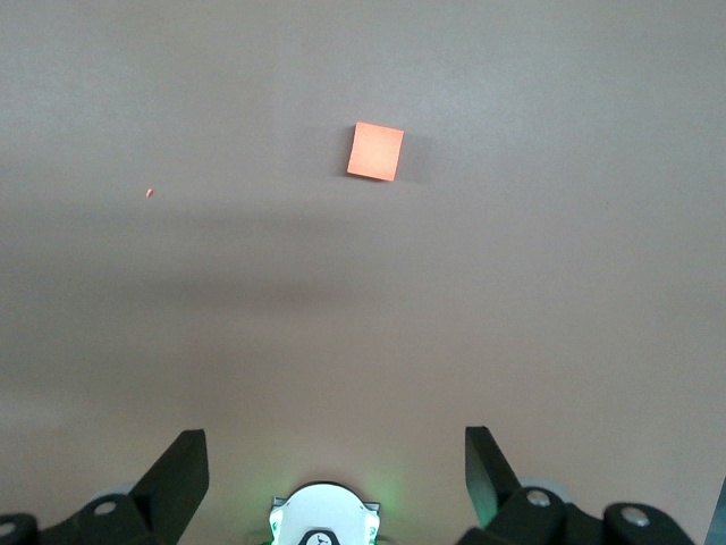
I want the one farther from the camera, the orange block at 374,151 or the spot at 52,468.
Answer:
The spot at 52,468 sits farther back.
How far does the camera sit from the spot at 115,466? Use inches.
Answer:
Roughly 29.5 inches.
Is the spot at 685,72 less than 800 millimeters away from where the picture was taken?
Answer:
yep
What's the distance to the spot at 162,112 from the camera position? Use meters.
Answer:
Its depth is about 0.585 meters.
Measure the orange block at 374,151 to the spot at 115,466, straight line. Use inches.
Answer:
Approximately 27.0 inches.
